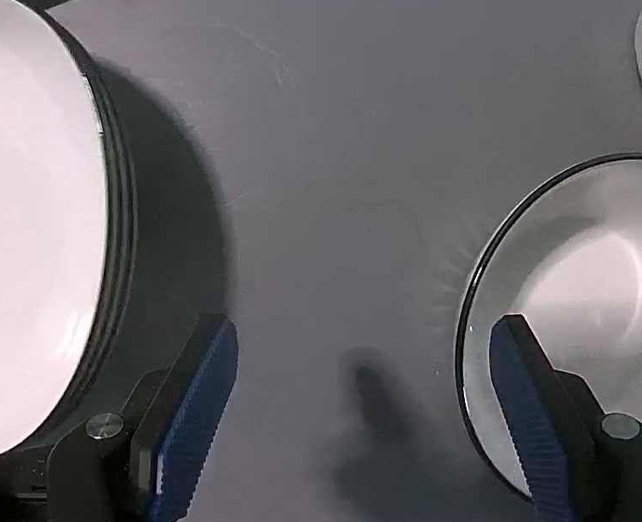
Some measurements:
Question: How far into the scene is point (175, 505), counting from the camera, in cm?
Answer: Close to 7.7 cm.

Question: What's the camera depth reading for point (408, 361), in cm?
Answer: The camera is 19.1 cm from point (408, 361).

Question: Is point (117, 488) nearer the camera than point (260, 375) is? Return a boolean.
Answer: True

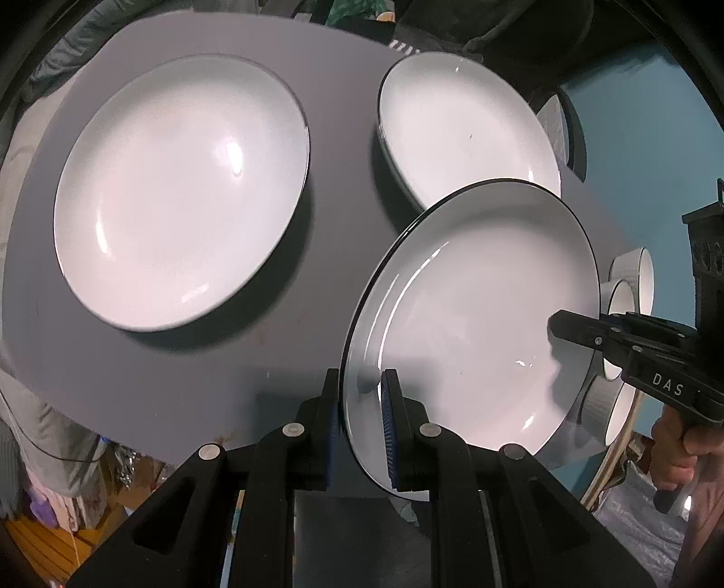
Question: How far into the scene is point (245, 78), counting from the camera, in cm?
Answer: Close to 11.2 cm.

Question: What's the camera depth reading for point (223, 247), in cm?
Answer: The camera is 13.8 cm from point (223, 247).

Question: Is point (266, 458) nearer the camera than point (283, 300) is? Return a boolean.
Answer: True

